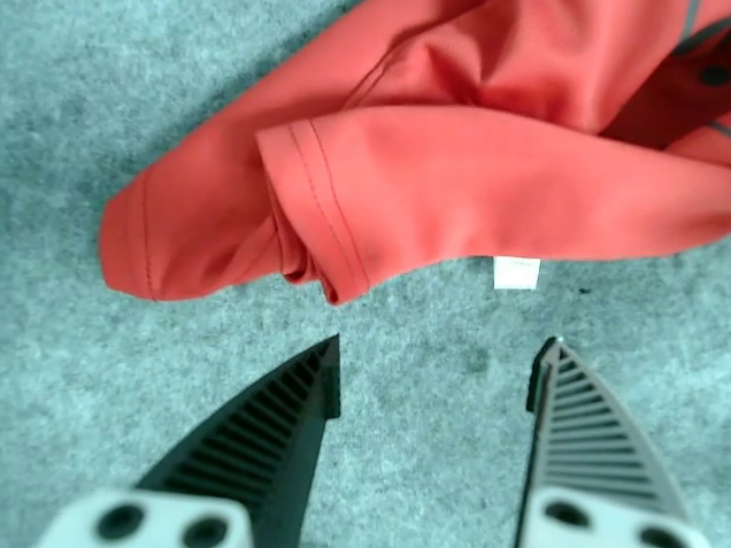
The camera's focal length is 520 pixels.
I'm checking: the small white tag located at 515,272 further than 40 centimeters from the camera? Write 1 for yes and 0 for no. 0
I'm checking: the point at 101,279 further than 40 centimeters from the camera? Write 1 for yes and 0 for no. 0
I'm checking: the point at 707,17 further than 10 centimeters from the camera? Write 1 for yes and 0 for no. 1
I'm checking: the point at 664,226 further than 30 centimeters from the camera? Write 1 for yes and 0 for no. 0
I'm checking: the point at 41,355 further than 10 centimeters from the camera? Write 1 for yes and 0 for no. 1
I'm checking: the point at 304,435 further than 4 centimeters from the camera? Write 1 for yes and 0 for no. 1
